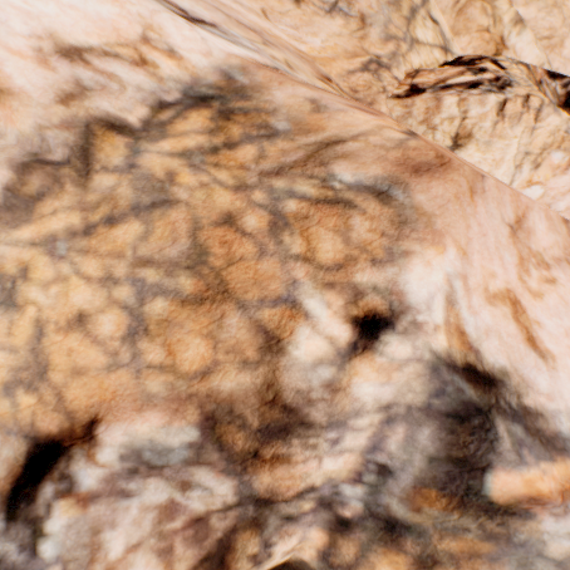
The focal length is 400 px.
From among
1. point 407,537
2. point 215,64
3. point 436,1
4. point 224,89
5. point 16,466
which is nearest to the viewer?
point 16,466

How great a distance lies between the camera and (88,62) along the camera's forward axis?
326 cm

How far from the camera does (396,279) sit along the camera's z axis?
8.02 ft

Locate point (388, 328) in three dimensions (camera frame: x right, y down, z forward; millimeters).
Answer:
(600, 253, 2291)

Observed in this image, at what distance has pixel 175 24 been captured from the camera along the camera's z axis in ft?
12.1

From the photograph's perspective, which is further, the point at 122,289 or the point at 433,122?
the point at 433,122

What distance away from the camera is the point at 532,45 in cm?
986

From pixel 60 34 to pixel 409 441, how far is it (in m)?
3.88

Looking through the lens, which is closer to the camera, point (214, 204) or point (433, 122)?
point (214, 204)

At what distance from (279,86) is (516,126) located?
4.47 m

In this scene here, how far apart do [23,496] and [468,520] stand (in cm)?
253

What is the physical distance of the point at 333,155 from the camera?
118 inches

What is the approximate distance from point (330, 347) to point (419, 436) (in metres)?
0.78

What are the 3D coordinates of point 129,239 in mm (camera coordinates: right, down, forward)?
(-1016, -296, 2693)

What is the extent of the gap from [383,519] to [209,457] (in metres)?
1.23

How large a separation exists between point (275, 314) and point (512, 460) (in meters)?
1.59

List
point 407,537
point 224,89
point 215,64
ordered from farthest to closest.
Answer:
point 215,64 > point 224,89 > point 407,537

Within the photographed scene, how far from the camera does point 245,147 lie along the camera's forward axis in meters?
3.07

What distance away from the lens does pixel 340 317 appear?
7.64ft

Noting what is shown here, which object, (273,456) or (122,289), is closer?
(273,456)

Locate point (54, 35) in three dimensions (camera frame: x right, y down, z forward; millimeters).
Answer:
(-1752, -1895, 3201)

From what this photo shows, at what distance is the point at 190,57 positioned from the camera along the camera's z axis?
3672mm

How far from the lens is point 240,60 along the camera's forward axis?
3.78 metres
